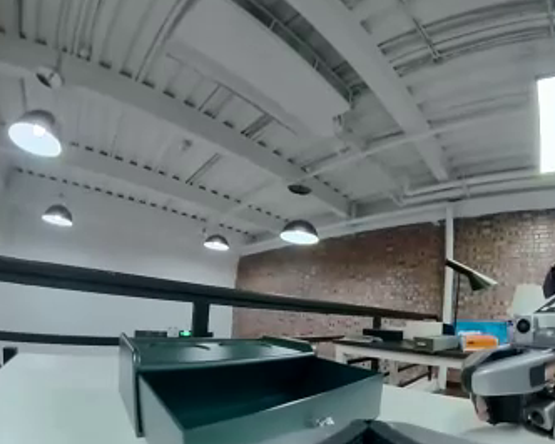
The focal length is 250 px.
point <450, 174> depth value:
2.80 m.
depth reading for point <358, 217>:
4.08 m.
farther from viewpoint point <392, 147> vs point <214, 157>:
Point <214, 157>.
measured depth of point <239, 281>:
6.21 m.
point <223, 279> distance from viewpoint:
6.15 m.
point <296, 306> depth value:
1.23 m.
